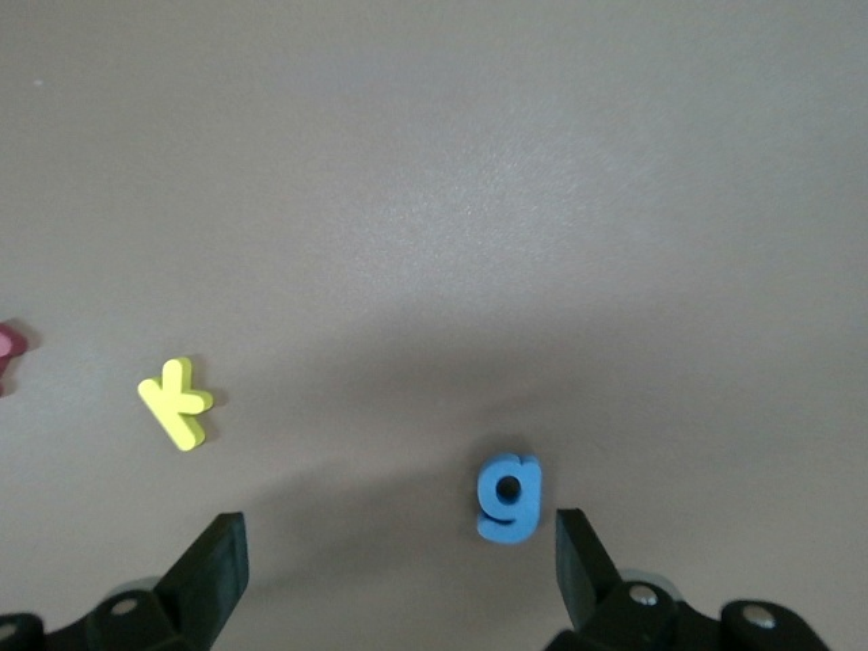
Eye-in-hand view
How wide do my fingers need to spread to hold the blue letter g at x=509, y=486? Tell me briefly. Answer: Probably around 0.9 inches.
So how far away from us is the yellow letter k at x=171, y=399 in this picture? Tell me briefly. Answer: Estimated at 8.2 inches.
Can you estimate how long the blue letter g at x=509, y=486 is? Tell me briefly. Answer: around 1.3 inches
